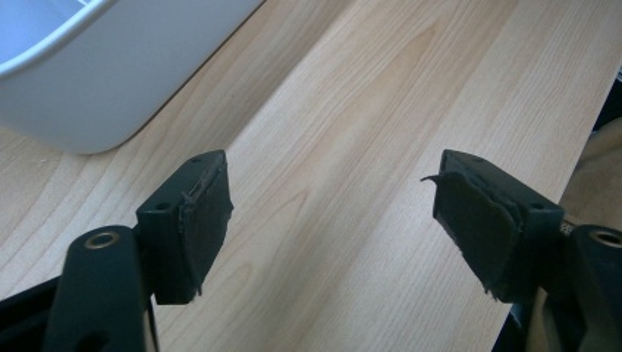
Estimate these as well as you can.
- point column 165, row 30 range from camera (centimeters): 14.1
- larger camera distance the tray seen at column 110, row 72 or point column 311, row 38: point column 311, row 38
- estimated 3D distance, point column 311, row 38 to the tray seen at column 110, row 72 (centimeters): 12.0
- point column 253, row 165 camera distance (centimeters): 17.8
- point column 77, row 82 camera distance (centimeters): 12.0
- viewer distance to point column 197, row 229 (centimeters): 7.6
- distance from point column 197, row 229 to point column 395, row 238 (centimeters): 12.4
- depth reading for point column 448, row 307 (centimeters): 16.6
